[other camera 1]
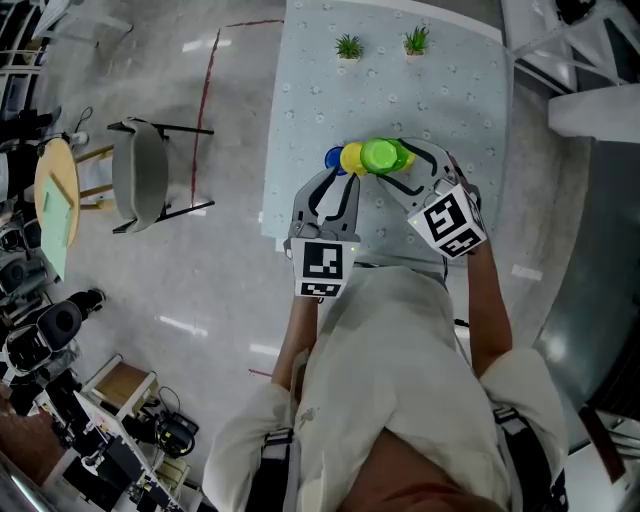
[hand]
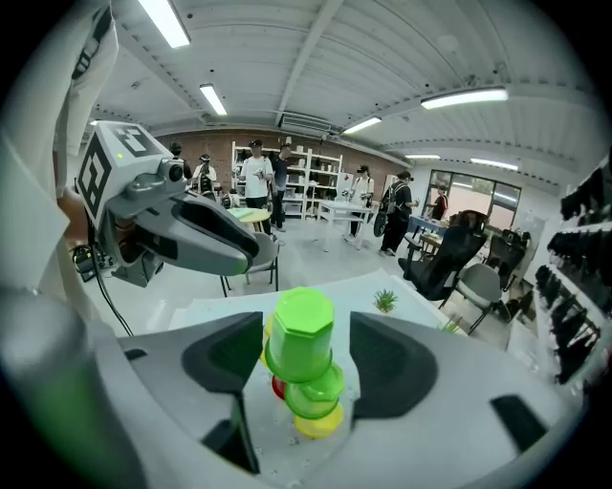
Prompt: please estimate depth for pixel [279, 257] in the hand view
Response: It's about 222 cm away.

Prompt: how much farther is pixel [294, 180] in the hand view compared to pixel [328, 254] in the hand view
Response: Roughly 133 cm.

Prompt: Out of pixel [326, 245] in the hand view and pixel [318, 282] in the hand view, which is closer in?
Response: That's pixel [318, 282] in the hand view.

